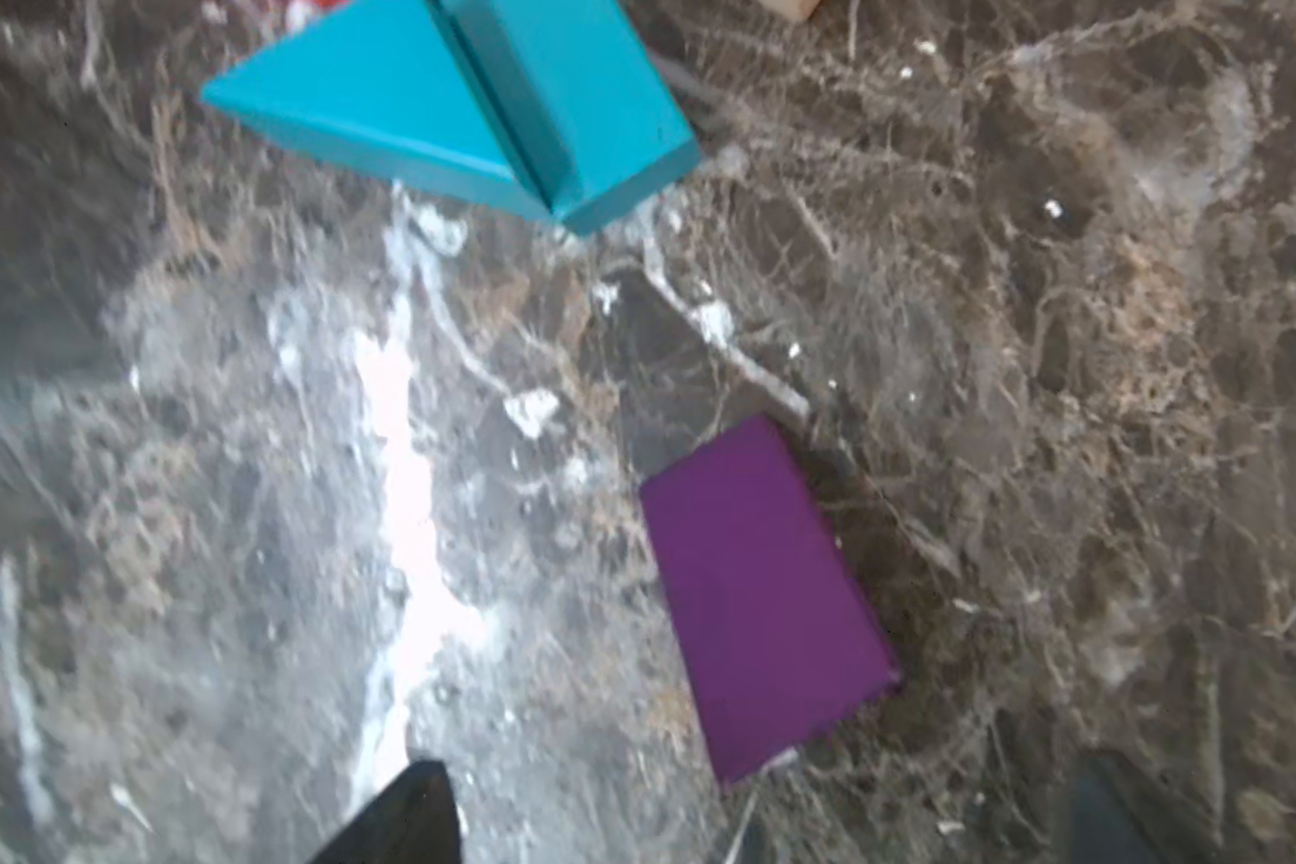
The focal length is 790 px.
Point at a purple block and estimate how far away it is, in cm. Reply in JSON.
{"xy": [763, 594], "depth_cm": 12.1}
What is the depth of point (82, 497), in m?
0.16
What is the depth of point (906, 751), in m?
0.15
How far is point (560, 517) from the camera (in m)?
0.15
